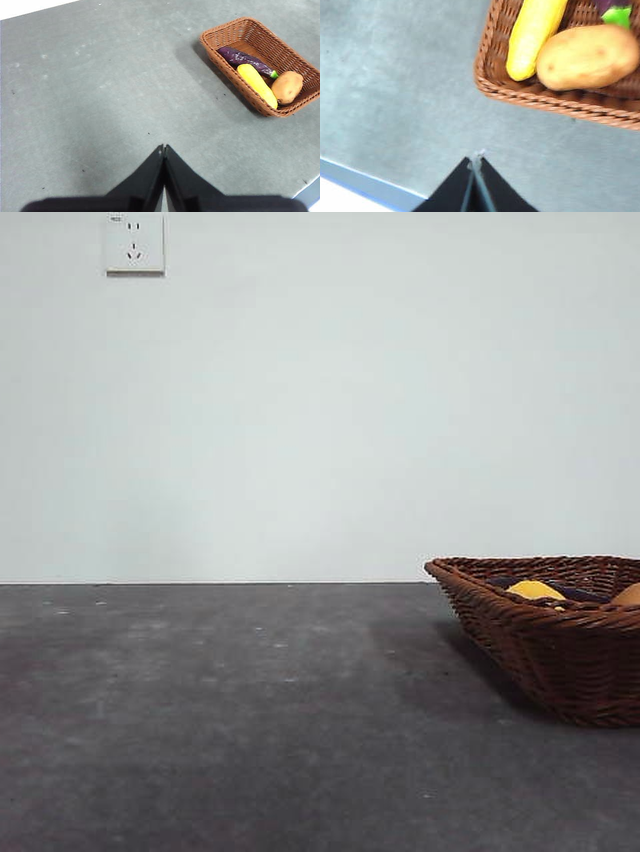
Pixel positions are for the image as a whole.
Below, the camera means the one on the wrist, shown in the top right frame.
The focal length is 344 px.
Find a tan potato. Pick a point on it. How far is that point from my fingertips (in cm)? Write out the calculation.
Where the fingertips would meet: at (478, 164), depth ~ 13.4 cm
Tan potato: at (587, 56), depth ~ 30.6 cm
Ahead = object depth - fingertip depth = 30.6 - 13.4 = 17.2 cm
Right of the fingertips ~ 9.7 cm
Down from the fingertips ~ -6.3 cm
Straight-line distance = sqrt(ahead**2 + right**2 + down**2) = sqrt(17.2**2 + 9.7**2 + (-6.3)**2) = 20.7 cm
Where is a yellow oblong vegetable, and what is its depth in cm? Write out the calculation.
Position in the image: (540, 16)
Edge pixels: (520, 11), (558, 25)
Span in the image = sqrt((558 - 520)**2 + (25 - 11)**2) = 40 px
True span ~ 4.3 cm
Distance = focal length * true span / span in the image = 344 * 4.3 / 40 = 37.0 cm
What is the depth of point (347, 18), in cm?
53.2
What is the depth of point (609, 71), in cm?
30.5
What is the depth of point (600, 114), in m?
0.291
